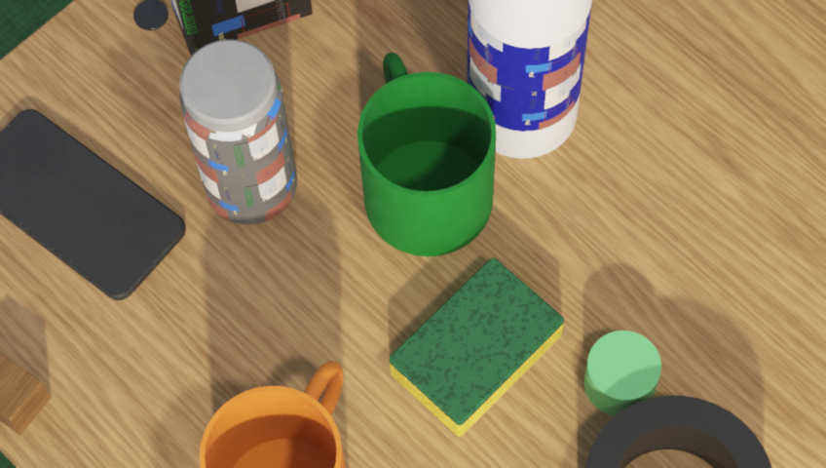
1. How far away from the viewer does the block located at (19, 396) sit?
3.8 ft
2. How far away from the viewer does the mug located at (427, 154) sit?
4.1 ft
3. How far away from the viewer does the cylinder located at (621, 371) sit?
3.8 ft
